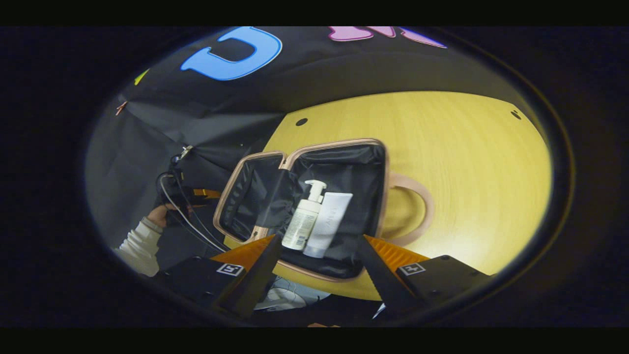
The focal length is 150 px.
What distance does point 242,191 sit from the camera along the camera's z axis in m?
0.365

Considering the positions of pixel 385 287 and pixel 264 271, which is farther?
pixel 264 271

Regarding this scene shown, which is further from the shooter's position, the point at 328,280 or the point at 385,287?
the point at 328,280

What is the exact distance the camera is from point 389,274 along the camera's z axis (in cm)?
7.1

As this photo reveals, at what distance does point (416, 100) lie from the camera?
293 millimetres

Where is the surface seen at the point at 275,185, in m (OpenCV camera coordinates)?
(-0.078, -0.008, 0.290)

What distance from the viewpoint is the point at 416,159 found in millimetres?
254

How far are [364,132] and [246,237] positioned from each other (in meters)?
0.428

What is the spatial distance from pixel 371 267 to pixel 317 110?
0.569 meters

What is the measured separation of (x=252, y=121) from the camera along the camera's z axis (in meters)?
0.516

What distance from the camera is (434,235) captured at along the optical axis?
18.5cm

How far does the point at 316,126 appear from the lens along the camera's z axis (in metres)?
0.472

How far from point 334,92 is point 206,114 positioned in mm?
489

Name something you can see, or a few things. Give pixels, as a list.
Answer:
- pump bottle [304, 223]
- white tube [328, 223]
- yellow table [467, 162]
- suitcase [354, 226]
- pale sleeve [135, 243]

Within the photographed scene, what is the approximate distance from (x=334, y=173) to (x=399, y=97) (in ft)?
1.268

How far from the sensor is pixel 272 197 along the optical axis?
11.18 inches

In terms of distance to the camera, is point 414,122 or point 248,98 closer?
point 414,122

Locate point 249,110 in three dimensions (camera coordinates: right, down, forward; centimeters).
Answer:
(-25.7, -34.7, 45.8)
